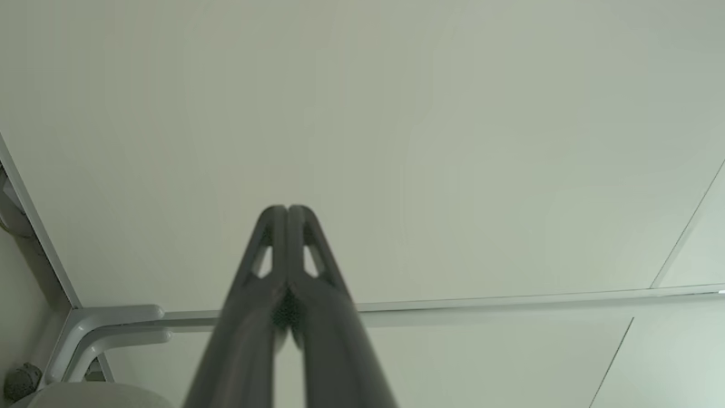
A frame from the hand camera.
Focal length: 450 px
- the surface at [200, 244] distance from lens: 768mm
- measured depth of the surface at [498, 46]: 632mm
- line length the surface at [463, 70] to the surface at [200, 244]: 520mm
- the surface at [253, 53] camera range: 582mm
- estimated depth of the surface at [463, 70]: 645mm
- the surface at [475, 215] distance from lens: 811mm
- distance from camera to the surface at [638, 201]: 842mm
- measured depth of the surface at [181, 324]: 889mm
